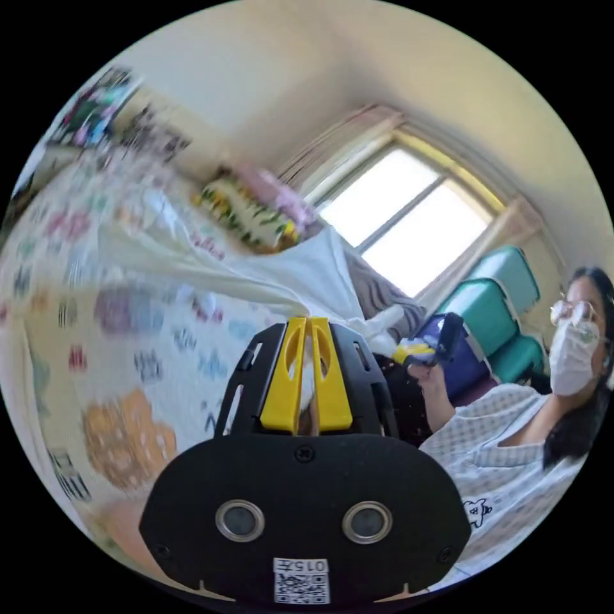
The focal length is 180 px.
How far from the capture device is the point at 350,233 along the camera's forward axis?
1707mm

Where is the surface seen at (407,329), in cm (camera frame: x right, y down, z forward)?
(67.3, 10.8, 115.0)

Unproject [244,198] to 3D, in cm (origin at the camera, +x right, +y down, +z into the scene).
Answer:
(-50.4, -87.4, 115.0)

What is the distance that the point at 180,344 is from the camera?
1.191ft

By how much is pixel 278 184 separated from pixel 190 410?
5.158 feet

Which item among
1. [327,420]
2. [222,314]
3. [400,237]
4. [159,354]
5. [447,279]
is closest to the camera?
[327,420]

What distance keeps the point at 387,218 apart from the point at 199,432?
201.9cm

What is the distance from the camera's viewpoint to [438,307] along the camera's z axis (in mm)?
1028

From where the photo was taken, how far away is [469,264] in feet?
3.07

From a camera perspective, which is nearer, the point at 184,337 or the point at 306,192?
the point at 184,337

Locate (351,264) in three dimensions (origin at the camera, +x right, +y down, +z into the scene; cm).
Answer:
(31.1, -37.6, 132.8)

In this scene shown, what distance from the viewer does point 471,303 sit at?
0.70m

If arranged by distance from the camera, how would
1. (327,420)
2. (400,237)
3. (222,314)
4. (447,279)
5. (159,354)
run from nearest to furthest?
(327,420)
(159,354)
(222,314)
(447,279)
(400,237)

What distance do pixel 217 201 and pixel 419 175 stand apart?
2.07 m

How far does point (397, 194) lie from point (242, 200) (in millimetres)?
1535

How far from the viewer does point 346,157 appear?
56.47 inches

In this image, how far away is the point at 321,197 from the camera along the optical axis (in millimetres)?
1737

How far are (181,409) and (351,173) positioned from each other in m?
2.39

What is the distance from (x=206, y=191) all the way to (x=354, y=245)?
1.43 m

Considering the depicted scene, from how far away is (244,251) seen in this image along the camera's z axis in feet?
3.73

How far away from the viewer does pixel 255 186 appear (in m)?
1.20

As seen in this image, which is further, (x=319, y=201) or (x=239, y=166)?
(x=319, y=201)

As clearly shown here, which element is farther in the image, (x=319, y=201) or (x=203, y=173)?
(x=319, y=201)
